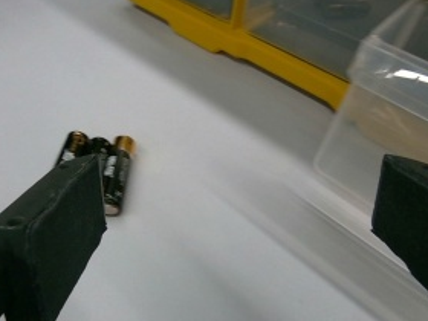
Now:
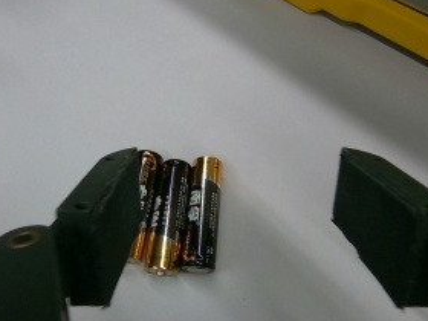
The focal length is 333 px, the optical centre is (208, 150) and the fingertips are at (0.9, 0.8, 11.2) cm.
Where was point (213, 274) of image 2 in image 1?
[121, 216]
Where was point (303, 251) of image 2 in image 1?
[193, 201]
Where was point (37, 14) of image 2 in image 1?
out of view
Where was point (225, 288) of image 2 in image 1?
[130, 225]
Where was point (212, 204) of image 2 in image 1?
[124, 165]
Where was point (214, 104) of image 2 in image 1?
[133, 105]
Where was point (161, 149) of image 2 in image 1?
[88, 131]
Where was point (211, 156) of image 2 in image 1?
[126, 136]
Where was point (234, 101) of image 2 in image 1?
[149, 104]
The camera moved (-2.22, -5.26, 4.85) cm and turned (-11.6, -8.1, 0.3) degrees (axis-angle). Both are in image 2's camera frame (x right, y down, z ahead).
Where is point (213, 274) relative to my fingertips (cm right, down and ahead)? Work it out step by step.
Match in image 1: (121, 216)
Lens distortion: small
Without the rotation = (121, 216) rotated by (11.6, 8.1, -0.3) degrees = (171, 147)
Disparity in y = 147 - 274 = -127 px
Pixels from centre = 147 - 150 = -3 px
Depth = (focal length · move down - pixels from centre · move ahead) / disparity = (333 · (-5.26) - (-3) · 4.85) / (-127) = (-1751.58 - (-14.55)) / (-127) = -1737.03 / (-127) = 13.7 cm
Right of the camera = (x - centre x) · depth / focal length = (213 - 208) · 13.7 / 333 = 0.2 cm
Down from the camera = (y - centre y) · depth / focal length = (274 - 150) · 13.7 / 333 = 5.1 cm
Offset = (right, down, depth) - fingertips = (0.2, 5.1, 13.7) - (0.9, 0.8, 11.2) = (-0.7, 4.3, 2.5) cm
Between the fingers? no
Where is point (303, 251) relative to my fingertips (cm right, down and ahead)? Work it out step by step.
Match in image 1: (193, 201)
Lens distortion: small
Without the rotation = (193, 201) rotated by (11.6, 8.1, -0.3) degrees = (240, 133)
Disparity in y = 133 - 251 = -118 px
Pixels from centre = 133 - 150 = -17 px
Depth = (focal length · move down - pixels from centre · move ahead) / disparity = (333 · (-5.26) - (-17) · 4.85) / (-118) = (-1751.58 - (-82.45)) / (-118) = -1669.13 / (-118) = 14.1 cm
Right of the camera = (x - centre x) · depth / focal length = (303 - 208) · 14.1 / 333 = 4.0 cm
Down from the camera = (y - centre y) · depth / focal length = (251 - 150) · 14.1 / 333 = 4.3 cm
Offset = (right, down, depth) - fingertips = (4.0, 4.3, 14.1) - (0.9, 0.8, 11.2) = (3.1, 3.5, 2.9) cm
Between the fingers? no
